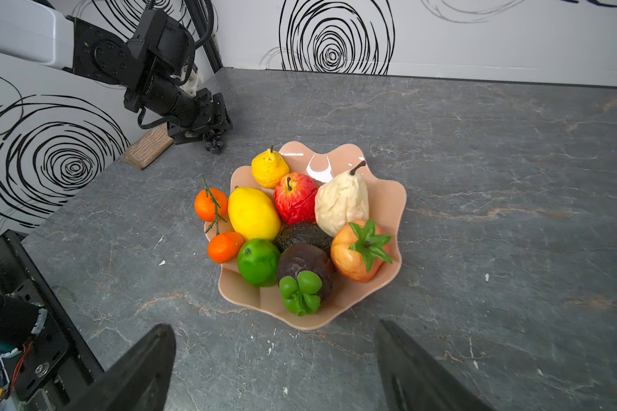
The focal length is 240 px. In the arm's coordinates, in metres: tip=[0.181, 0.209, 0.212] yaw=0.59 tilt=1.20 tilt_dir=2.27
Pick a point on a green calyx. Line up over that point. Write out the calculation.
Green calyx: pixel (369, 244)
Where the gripper would land: (324, 385)
Error right in the picture ≈ 0.064 m
Error up in the picture ≈ 0.086 m
Picture right, in the arm's axes = (cos(yaw), sin(yaw)) = (cos(0.59), sin(0.59)) = (0.831, 0.556)
Picture up, in the arm's axes = (-sin(yaw), cos(yaw)) = (-0.556, 0.831)
Move = error right * picture right + error up * picture up = 0.064 * (0.831, 0.556) + 0.086 * (-0.556, 0.831) = (0.005, 0.107) m
New position = tip + move = (0.181, 0.209) + (0.005, 0.107) = (0.186, 0.316) m
Length of the move = sqrt(0.005^2 + 0.107^2) = 0.107 m
Lined up to begin with (within 0.02 m)? 0.107 >= 0.02, so no
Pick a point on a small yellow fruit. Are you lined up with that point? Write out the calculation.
Small yellow fruit: pixel (268, 165)
Where the gripper would land: (324, 385)
Error right in the picture ≈ -0.035 m
Error up in the picture ≈ 0.228 m
Picture right, in the arm's axes = (cos(yaw), sin(yaw)) = (cos(0.59), sin(0.59)) = (0.831, 0.556)
Picture up, in the arm's axes = (-sin(yaw), cos(yaw)) = (-0.556, 0.831)
Move = error right * picture right + error up * picture up = -0.035 * (0.831, 0.556) + 0.228 * (-0.556, 0.831) = (-0.156, 0.170) m
New position = tip + move = (0.181, 0.209) + (-0.156, 0.170) = (0.025, 0.379) m
Length of the move = sqrt((-0.156)^2 + 0.170^2) = 0.231 m
Lined up (within 0.02 m)? 0.231 >= 0.02, so no
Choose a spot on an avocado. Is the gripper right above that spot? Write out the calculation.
Avocado: pixel (303, 232)
Where the gripper would land: (324, 385)
Error right in the picture ≈ 0.002 m
Error up in the picture ≈ 0.134 m
Picture right, in the arm's axes = (cos(yaw), sin(yaw)) = (cos(0.59), sin(0.59)) = (0.831, 0.556)
Picture up, in the arm's axes = (-sin(yaw), cos(yaw)) = (-0.556, 0.831)
Move = error right * picture right + error up * picture up = 0.002 * (0.831, 0.556) + 0.134 * (-0.556, 0.831) = (-0.073, 0.112) m
New position = tip + move = (0.181, 0.209) + (-0.073, 0.112) = (0.108, 0.321) m
Length of the move = sqrt((-0.073)^2 + 0.112^2) = 0.134 m
Lined up (within 0.02 m)? 0.134 >= 0.02, so no
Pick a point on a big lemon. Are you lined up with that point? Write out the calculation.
Big lemon: pixel (254, 218)
Where the gripper would land: (324, 385)
Error right in the picture ≈ -0.057 m
Error up in the picture ≈ 0.155 m
Picture right, in the arm's axes = (cos(yaw), sin(yaw)) = (cos(0.59), sin(0.59)) = (0.831, 0.556)
Picture up, in the arm's axes = (-sin(yaw), cos(yaw)) = (-0.556, 0.831)
Move = error right * picture right + error up * picture up = -0.057 * (0.831, 0.556) + 0.155 * (-0.556, 0.831) = (-0.134, 0.097) m
New position = tip + move = (0.181, 0.209) + (-0.134, 0.097) = (0.047, 0.306) m
Length of the move = sqrt((-0.134)^2 + 0.097^2) = 0.165 m
Lined up (within 0.02 m)? 0.165 >= 0.02, so no
